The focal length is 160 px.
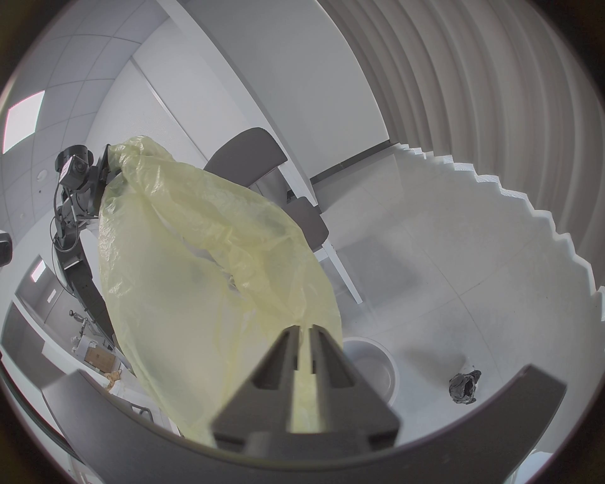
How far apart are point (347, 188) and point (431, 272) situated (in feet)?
3.716

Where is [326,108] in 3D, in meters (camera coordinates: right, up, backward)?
(0.262, 1.439, -1.449)

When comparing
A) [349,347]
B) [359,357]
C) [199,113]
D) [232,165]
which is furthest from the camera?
[199,113]

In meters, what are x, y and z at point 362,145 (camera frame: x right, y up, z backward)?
(0.707, 1.151, -1.705)

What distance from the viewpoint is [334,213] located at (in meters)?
1.322

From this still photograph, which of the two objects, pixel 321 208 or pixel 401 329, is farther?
pixel 321 208

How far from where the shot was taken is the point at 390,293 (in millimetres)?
652

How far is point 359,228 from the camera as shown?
1.045 m

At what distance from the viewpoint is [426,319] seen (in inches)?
19.54

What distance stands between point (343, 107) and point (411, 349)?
82.68 inches

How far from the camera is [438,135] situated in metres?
0.923

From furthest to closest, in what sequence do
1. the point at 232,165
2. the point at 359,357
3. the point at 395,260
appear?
1. the point at 395,260
2. the point at 232,165
3. the point at 359,357

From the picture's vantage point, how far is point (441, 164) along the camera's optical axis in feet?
3.383

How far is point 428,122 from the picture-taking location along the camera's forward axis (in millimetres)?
911

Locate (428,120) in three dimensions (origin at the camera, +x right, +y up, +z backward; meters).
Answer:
(0.994, 0.963, -0.899)

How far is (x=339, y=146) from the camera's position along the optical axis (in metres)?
1.714

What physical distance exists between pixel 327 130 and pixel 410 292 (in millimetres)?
1778

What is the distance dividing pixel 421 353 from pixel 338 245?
2.422 ft

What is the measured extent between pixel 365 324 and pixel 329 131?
6.129 ft

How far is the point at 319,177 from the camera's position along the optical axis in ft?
6.356

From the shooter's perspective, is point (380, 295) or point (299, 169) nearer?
point (380, 295)

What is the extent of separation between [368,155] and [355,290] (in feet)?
5.914

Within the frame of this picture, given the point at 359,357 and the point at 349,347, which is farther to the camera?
the point at 359,357
